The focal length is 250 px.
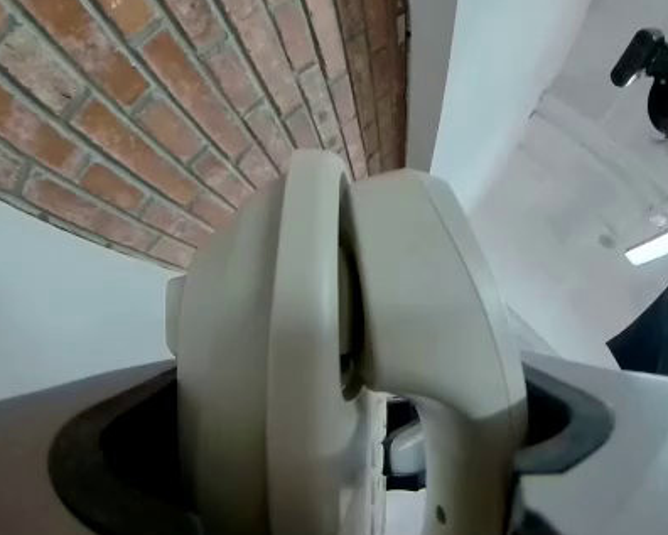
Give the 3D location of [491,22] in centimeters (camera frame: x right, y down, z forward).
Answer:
(32.0, -49.0, 32.1)

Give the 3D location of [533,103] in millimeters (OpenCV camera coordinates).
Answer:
(1345, -1065, 1206)

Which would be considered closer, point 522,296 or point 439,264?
point 439,264

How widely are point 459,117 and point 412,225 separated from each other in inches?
27.63

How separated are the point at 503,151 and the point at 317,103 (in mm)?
1751

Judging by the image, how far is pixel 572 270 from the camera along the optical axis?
243.3cm

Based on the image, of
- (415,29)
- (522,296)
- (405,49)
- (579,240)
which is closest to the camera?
(415,29)

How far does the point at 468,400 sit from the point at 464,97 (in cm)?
68.9

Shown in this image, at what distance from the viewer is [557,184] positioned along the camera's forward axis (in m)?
1.871

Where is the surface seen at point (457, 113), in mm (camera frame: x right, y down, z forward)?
(322, -393, 543)

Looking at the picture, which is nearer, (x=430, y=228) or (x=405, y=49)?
(x=430, y=228)

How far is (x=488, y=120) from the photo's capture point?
762 millimetres

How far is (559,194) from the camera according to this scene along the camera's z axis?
1.933 metres

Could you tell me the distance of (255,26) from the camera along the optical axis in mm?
247

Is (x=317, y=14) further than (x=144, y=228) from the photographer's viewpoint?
No

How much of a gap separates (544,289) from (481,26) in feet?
10.840

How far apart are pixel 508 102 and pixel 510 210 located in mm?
2531

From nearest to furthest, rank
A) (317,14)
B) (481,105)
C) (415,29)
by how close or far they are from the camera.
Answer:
(317,14), (415,29), (481,105)

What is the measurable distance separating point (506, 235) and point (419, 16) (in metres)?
3.184

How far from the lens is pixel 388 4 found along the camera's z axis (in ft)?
1.042

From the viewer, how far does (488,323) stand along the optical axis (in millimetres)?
60

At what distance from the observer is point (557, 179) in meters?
1.826

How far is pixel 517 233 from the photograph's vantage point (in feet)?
9.007
